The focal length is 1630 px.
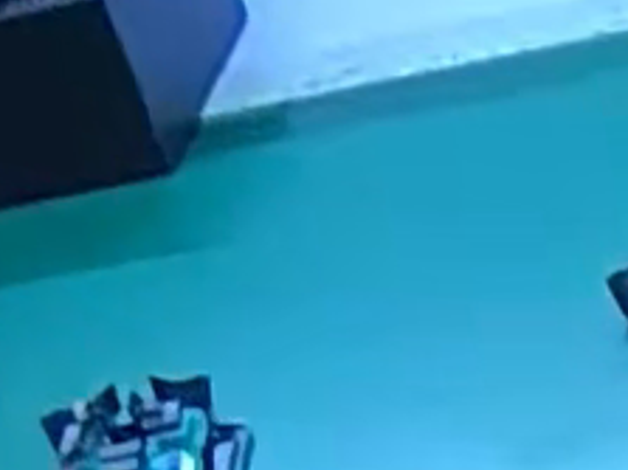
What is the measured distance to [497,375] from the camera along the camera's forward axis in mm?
641

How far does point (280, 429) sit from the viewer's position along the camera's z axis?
67.7cm

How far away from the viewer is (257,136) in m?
0.785

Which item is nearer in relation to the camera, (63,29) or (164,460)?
(164,460)

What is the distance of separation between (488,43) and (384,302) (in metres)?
0.165

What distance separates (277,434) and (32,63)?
0.222 m

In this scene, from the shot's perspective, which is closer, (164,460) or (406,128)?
(164,460)

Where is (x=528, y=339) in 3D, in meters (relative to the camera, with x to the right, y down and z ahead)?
(0.086, 0.042, 0.654)

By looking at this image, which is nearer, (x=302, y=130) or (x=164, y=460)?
(x=164, y=460)

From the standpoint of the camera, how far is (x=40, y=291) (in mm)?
714

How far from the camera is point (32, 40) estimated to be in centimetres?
77.0

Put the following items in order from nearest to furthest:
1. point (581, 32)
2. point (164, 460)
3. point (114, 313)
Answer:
point (164, 460) → point (114, 313) → point (581, 32)

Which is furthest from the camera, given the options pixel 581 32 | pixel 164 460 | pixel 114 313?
pixel 581 32

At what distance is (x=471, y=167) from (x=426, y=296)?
2.46 inches

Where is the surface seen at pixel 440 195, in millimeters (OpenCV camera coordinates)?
(56, -17, 719)

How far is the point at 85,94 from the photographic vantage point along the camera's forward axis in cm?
77.5

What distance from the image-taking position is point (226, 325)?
0.714 meters

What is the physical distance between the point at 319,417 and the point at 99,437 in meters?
0.133

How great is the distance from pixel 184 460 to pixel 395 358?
15.9cm

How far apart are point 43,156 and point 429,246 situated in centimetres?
20.1

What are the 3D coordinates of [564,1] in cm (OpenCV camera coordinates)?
(12.5, -11.6, 81.3)

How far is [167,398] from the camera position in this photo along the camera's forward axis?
22.31 inches

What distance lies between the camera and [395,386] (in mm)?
667
